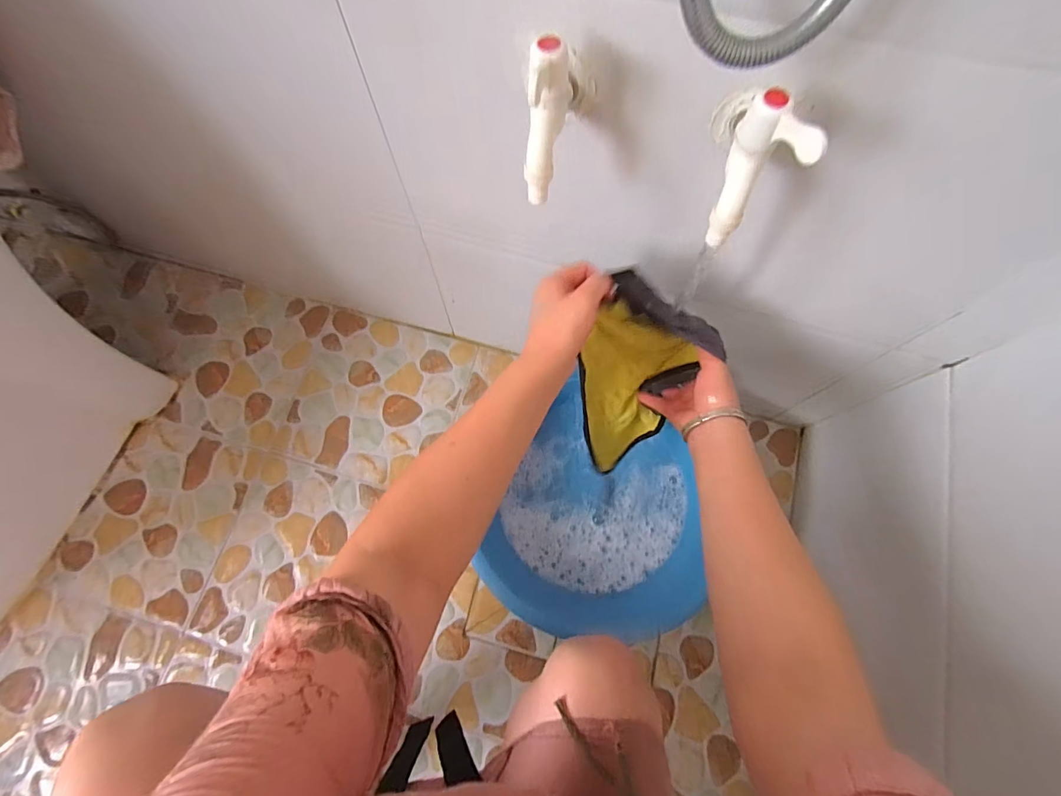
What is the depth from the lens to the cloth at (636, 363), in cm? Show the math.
Opposite edges: (718, 332), (595, 468)
True span parallel to the image plane: about 22.9 cm
Span in the image = sqrt((718 - 595)^2 + (468 - 332)^2) = 183 px
Focal length: about 450 px
Distance from the camera = focal length * true span / span in the image = 450 * 22.9 / 183 = 56.3 cm
